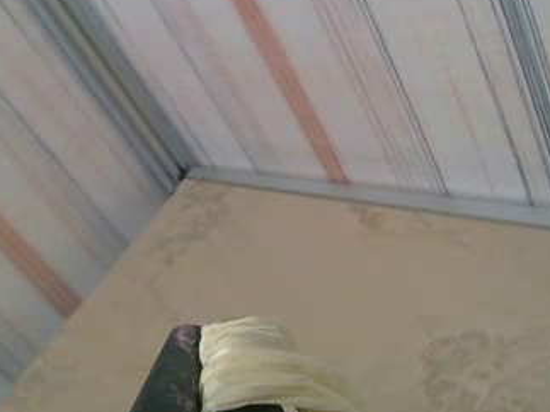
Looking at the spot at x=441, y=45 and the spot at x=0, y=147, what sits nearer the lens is the spot at x=441, y=45.
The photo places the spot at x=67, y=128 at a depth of 88.4 cm.
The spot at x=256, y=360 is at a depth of 8.4 cm.
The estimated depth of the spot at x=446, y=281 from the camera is 62.7 cm.
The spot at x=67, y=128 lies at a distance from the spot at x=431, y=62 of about 50.7 cm.
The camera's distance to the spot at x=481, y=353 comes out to 56.5 cm.
